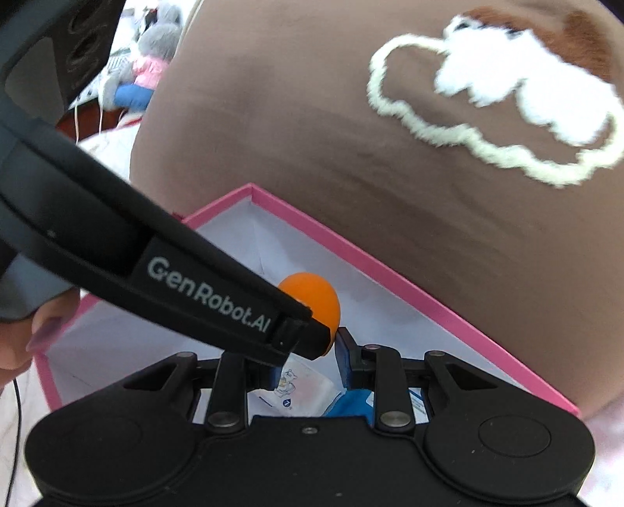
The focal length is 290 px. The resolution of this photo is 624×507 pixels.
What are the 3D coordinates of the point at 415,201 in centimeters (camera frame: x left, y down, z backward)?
(-5.6, -3.6, -14.3)

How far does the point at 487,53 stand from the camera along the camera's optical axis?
95 millimetres

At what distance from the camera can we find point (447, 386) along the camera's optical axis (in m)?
0.068

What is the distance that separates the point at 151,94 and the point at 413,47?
2.963 ft

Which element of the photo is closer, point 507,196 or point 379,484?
point 379,484

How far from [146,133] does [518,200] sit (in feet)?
1.340

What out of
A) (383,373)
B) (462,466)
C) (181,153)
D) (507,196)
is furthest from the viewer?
(181,153)

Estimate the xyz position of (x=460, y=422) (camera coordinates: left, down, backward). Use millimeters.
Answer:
(-34, 34, -52)

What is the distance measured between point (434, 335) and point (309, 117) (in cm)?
15.9

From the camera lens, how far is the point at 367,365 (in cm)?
9.4

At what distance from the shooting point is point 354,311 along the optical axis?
206 millimetres

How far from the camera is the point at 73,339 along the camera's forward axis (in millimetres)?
137

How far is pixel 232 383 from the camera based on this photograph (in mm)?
72

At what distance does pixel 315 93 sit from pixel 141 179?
0.298m

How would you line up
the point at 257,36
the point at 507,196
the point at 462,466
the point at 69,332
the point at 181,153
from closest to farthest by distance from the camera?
1. the point at 462,466
2. the point at 507,196
3. the point at 69,332
4. the point at 257,36
5. the point at 181,153

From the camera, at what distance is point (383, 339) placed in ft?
0.662

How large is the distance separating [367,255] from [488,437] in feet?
0.427

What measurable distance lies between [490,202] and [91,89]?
1181 mm

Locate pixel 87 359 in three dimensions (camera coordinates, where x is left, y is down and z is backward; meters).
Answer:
(0.154, 0.063, -0.152)

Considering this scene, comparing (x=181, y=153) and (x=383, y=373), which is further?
(x=181, y=153)

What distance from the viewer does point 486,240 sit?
0.123 m

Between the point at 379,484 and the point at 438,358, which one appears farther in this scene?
the point at 438,358

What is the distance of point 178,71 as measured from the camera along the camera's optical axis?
0.267 m
